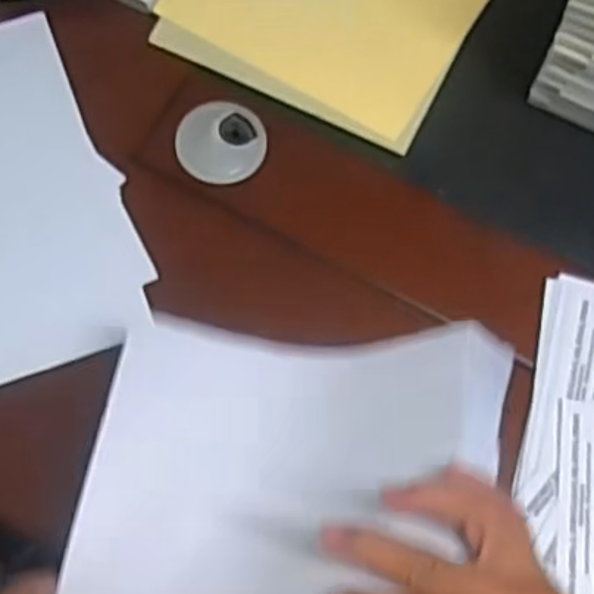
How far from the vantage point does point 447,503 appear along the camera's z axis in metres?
0.428

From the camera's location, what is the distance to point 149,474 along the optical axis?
496mm

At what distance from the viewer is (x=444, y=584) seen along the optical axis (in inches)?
15.09

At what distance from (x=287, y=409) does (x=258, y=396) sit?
2.0 cm

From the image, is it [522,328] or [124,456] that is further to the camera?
[522,328]

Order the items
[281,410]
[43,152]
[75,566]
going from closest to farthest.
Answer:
[75,566] < [281,410] < [43,152]

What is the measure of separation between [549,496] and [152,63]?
1.398 ft

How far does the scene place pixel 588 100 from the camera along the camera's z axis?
0.656m

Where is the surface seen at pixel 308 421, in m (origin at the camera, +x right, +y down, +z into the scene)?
(0.006, 0.074, 0.521)

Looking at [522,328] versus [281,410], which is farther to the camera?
[522,328]

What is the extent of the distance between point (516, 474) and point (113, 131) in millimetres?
380

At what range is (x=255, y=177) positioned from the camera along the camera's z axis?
0.656m

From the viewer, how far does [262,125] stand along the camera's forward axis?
0.670 m

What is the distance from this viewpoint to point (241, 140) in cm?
66.7

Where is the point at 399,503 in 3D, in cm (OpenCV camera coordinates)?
(4.9, 10.1, 43.1)

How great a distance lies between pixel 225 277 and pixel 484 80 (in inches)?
9.86

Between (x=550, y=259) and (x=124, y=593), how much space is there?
1.268 feet

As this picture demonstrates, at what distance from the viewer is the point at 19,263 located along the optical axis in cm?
62.3

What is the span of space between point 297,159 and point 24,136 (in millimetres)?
206

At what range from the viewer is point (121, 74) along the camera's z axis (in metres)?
0.679

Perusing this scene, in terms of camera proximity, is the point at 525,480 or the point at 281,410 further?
the point at 525,480

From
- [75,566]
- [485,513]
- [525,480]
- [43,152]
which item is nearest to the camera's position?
[485,513]

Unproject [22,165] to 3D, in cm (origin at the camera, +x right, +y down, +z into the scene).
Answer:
(-20.4, -9.8, 64.7)
